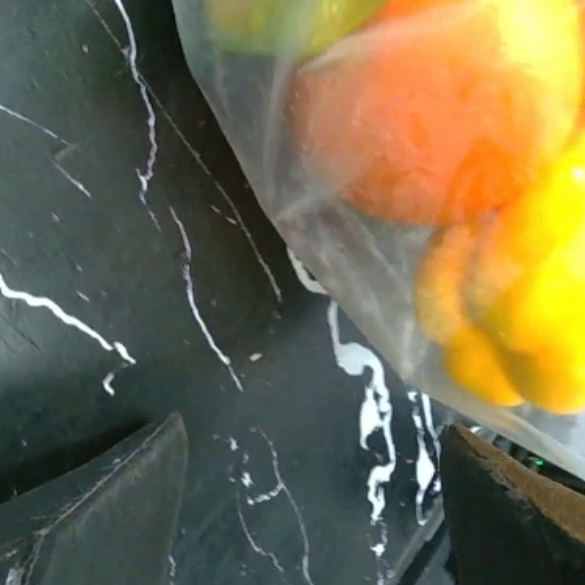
gripper tip distance to the bulging bag at (531, 177) = 8 cm
